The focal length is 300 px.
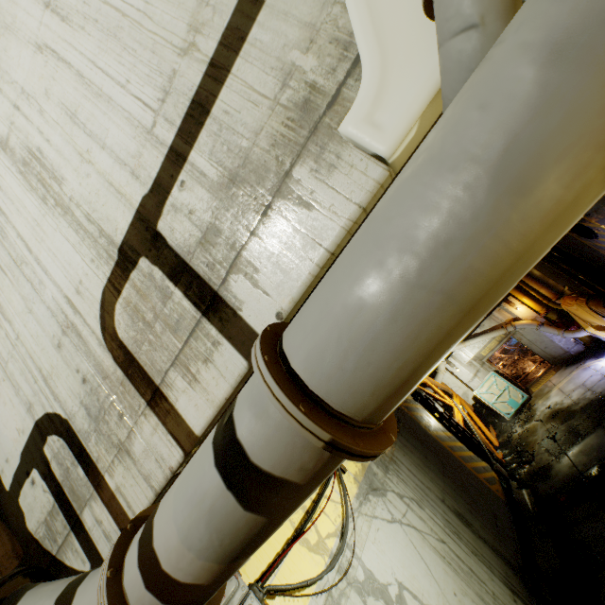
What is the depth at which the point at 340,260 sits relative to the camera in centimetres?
103

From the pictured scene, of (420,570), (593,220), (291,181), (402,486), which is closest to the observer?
(291,181)

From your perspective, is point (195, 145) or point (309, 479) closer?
point (309, 479)

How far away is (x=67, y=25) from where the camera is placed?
239cm

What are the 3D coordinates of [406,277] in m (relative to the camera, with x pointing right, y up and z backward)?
(0.29, 0.07, -0.83)

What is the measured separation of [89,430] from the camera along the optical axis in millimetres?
2477

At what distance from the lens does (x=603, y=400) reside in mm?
11070

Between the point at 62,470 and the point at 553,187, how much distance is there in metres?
3.77

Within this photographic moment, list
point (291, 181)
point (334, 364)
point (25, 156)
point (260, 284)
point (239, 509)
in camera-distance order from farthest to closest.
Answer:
point (25, 156) → point (260, 284) → point (291, 181) → point (239, 509) → point (334, 364)

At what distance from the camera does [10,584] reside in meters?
2.01

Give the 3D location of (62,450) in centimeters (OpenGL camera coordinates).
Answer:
(-210, -130, -265)

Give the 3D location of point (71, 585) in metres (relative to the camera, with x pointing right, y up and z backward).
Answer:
(-1.42, -1.74, -1.86)

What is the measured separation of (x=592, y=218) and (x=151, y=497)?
11.9m

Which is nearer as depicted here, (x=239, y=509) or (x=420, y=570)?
(x=239, y=509)

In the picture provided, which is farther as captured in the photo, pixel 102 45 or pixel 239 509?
pixel 102 45

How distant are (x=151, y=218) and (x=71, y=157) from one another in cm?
108

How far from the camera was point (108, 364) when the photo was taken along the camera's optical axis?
2340mm

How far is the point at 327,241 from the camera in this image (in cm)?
155

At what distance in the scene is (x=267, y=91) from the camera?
5.44ft

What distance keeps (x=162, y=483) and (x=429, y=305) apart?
2.26 meters

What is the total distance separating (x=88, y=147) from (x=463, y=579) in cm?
904

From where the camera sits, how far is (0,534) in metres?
3.08

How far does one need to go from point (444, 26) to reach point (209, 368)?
6.36ft
